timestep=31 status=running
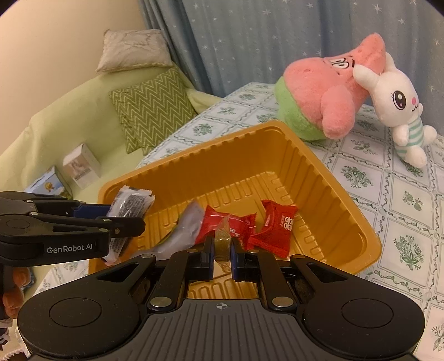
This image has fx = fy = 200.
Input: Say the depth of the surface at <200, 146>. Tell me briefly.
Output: Estimated at 262 millimeters.
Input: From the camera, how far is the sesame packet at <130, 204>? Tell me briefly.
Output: Looks like 201 millimeters.
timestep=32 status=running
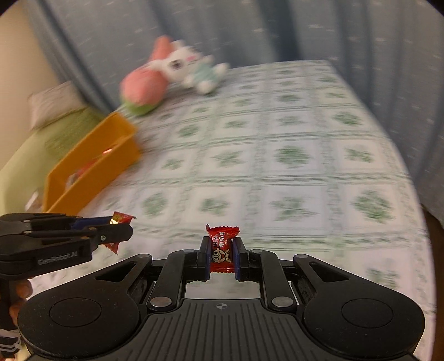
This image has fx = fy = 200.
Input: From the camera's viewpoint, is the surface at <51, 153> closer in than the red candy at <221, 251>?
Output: No.
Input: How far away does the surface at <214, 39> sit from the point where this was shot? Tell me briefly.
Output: 630 millimeters.
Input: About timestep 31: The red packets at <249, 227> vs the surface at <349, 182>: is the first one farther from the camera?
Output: No.
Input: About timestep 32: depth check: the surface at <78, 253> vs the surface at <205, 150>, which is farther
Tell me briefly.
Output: The surface at <205, 150> lies farther out.
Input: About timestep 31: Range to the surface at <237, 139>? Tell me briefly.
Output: It's 261 millimeters away.
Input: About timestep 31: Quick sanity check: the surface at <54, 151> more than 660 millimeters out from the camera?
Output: Yes.
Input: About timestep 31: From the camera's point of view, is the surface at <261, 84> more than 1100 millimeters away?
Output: No.
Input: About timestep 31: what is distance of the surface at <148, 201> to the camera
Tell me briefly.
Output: It's roughly 208 millimeters from the lens.
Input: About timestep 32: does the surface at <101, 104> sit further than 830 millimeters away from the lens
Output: Yes.
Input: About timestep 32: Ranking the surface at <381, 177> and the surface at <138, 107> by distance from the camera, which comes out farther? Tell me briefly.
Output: Looks like the surface at <138, 107>.
